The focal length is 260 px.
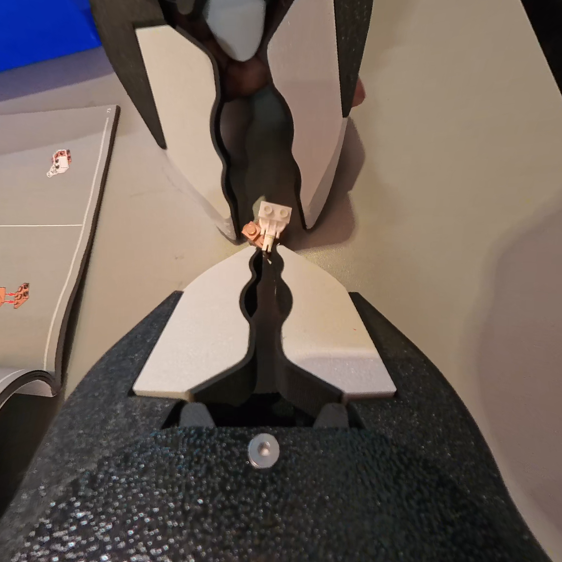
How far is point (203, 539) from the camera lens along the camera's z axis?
40mm

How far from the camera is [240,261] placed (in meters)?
0.110

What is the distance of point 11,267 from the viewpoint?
0.531 feet

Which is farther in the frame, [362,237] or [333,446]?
[362,237]

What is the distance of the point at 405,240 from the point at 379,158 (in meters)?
0.052

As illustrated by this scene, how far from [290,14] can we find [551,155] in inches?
5.98

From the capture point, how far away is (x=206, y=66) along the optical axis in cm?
9.8

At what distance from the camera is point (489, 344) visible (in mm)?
131

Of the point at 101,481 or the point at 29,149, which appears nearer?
the point at 101,481

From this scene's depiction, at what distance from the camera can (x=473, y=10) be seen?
166 mm

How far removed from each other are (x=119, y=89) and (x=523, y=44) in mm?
266

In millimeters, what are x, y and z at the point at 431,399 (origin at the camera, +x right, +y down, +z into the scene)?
(35, 27, 65)

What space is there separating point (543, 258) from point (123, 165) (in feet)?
0.820

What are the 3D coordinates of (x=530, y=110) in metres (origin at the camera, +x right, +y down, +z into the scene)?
(0.138, -0.096, 0.150)

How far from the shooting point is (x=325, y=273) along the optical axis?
105mm

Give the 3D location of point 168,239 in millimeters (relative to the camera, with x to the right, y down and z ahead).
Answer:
(-70, -27, 159)

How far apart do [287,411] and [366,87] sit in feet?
0.644

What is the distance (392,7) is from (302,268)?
20.2 centimetres

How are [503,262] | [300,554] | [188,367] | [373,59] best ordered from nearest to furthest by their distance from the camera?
[300,554] → [188,367] → [503,262] → [373,59]

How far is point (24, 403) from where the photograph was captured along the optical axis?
0.485 feet

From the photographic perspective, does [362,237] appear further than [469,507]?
Yes

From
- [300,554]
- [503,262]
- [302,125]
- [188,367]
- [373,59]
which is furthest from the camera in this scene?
[373,59]

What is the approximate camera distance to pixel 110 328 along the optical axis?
5.99 inches
